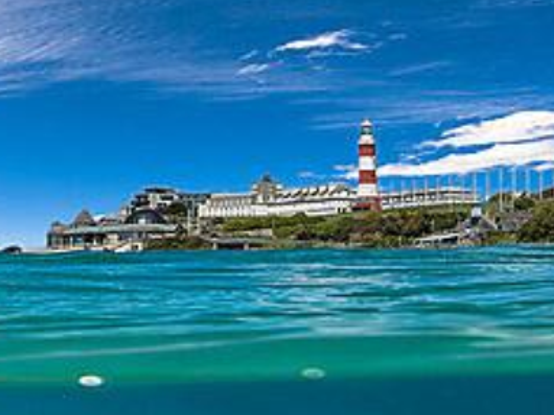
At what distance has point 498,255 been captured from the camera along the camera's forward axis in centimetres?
2681

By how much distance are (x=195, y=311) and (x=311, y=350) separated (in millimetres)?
2285

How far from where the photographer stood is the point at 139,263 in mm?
24525

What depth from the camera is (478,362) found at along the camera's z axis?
1429 cm

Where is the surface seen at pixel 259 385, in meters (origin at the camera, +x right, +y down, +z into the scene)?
(-0.31, 3.14, 15.68)

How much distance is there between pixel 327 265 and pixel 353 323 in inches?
565

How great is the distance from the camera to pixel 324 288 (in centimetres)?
1844

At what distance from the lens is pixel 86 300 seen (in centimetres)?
1613

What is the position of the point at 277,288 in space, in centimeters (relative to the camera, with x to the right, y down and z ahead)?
(-1, 164, 1805)

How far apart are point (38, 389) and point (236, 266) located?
910 centimetres

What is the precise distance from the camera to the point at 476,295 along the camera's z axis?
15408 millimetres

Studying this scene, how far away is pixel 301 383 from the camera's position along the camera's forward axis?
15.5 meters

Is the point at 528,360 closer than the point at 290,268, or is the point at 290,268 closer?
the point at 528,360

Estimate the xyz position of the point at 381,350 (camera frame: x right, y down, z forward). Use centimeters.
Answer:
(157, 218, 1367)

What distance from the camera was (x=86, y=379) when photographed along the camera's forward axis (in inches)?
574

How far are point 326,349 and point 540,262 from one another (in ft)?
34.8

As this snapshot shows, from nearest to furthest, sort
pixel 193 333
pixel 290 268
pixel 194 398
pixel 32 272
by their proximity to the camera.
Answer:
pixel 193 333, pixel 194 398, pixel 32 272, pixel 290 268

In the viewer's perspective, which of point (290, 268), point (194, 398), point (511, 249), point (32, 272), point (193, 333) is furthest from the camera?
point (511, 249)

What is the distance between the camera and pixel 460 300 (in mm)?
15118

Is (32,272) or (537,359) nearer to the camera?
(537,359)

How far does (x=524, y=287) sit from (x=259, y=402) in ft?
17.7

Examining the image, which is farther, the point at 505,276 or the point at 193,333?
the point at 505,276

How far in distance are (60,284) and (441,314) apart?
26.8 feet
